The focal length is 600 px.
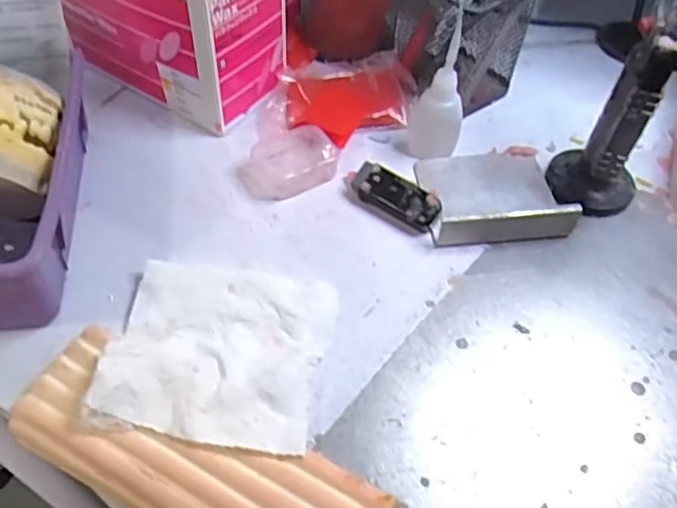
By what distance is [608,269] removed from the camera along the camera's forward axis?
0.380 meters

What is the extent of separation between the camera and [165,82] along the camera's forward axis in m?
0.429

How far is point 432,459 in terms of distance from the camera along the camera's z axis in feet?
0.982

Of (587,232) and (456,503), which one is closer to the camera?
(456,503)

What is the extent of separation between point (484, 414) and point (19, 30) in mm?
364

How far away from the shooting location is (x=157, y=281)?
35.0cm

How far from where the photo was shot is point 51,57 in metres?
0.396

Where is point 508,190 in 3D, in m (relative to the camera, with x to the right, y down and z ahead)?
(0.120, -0.045, 0.421)

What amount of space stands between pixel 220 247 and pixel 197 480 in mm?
143

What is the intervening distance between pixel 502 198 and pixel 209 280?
206 mm

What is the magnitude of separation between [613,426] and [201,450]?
0.213 meters

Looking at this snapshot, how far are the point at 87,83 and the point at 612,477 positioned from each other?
44.6 cm

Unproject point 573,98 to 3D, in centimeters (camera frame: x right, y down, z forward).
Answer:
(19.5, -12.9, 49.5)

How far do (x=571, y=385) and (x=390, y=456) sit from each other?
110 millimetres

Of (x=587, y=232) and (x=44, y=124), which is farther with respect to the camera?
(x=587, y=232)

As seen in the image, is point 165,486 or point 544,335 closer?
point 165,486

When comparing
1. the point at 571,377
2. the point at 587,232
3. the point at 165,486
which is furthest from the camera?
the point at 587,232

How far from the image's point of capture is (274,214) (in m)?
0.396

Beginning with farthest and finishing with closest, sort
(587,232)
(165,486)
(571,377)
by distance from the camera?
(587,232) → (571,377) → (165,486)

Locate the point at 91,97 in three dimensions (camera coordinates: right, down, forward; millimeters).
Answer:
(-188, -119, 461)

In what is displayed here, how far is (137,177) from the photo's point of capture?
1.336 ft

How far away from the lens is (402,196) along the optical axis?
388mm

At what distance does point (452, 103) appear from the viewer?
0.406 meters
